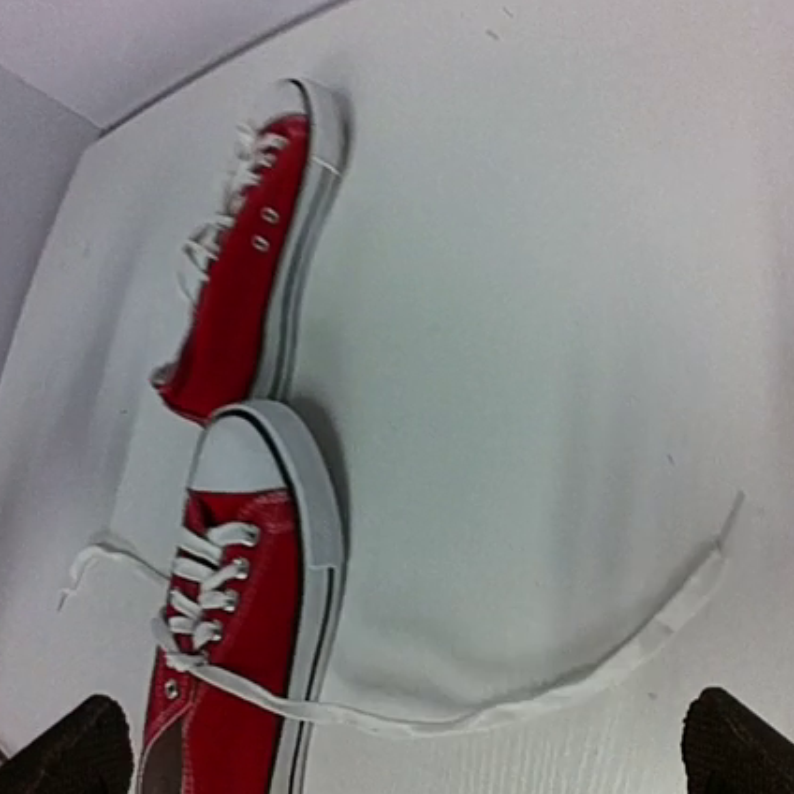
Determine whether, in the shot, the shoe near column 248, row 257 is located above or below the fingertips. In the shot, the shoe near column 248, row 257 is above the fingertips.
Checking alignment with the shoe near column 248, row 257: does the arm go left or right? That's left.
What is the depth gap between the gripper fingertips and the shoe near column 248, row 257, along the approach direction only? About 28.7 cm along the axis.
